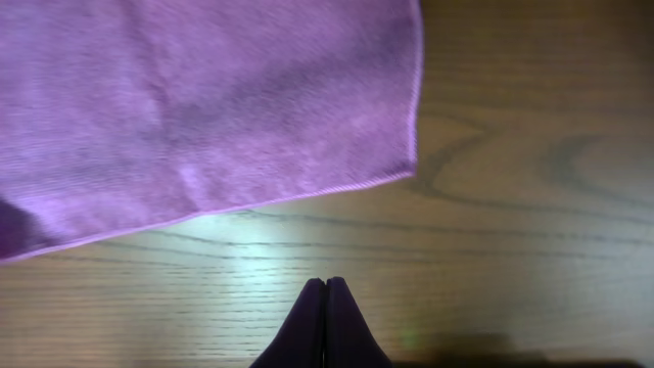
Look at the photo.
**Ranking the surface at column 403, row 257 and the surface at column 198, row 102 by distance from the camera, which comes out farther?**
The surface at column 403, row 257.

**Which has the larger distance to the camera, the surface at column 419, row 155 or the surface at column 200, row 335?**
The surface at column 200, row 335.

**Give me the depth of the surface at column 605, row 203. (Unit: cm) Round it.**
24 cm.

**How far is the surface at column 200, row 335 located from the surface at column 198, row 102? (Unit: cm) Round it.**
18 cm.

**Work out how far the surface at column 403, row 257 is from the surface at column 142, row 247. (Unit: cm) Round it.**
19 cm.

